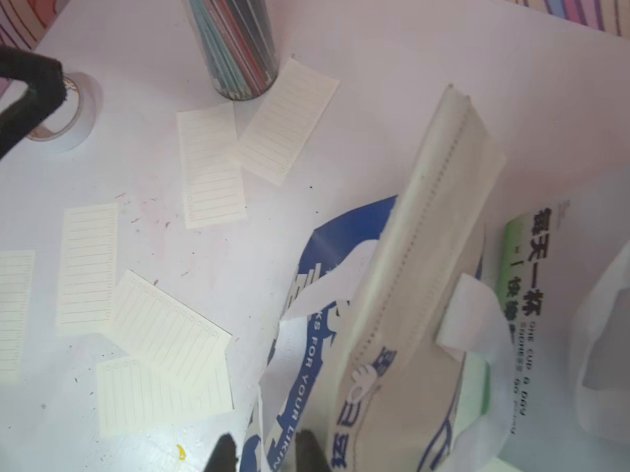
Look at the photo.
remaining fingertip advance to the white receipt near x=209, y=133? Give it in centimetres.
About 37.0 centimeters.
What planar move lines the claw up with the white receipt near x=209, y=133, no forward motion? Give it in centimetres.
Left: 7.7 centimeters, then up: 2.5 centimeters.
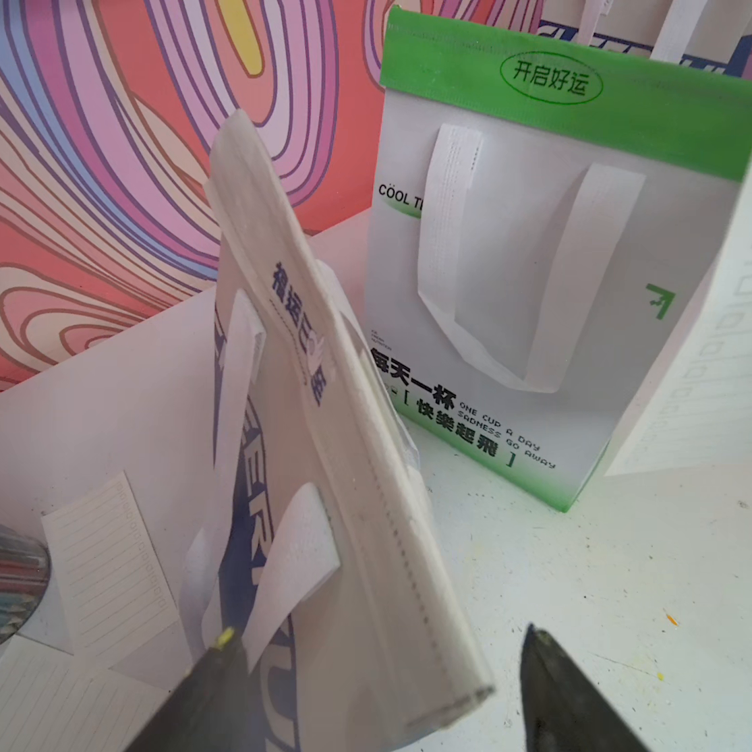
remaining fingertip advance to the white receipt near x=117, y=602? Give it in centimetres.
About 17.7 centimeters.
